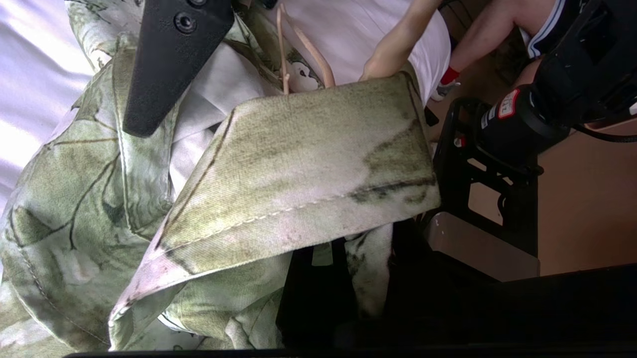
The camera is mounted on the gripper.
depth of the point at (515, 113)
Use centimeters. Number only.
36.8
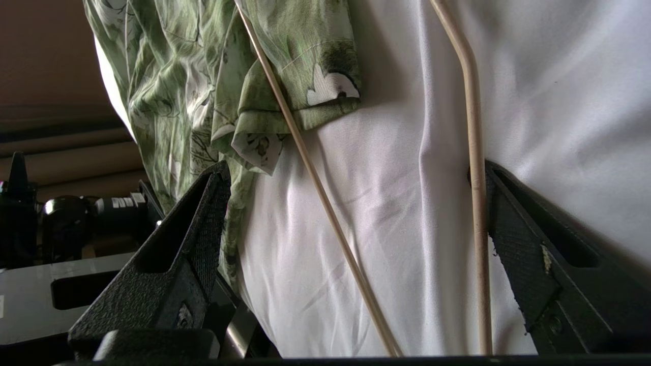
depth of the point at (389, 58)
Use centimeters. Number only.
12.7
